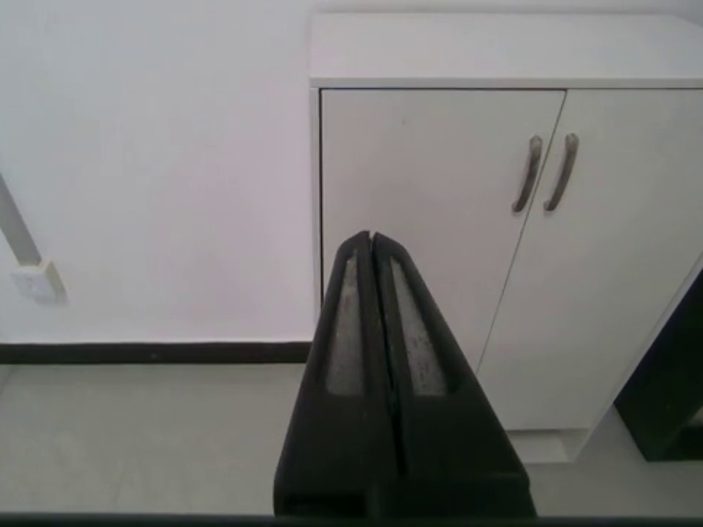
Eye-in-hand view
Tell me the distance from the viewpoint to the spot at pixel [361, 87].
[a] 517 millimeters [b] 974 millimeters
[a]
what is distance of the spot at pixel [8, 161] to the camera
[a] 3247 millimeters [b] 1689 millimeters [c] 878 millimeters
[c]
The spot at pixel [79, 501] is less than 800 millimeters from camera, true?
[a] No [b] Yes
[a]
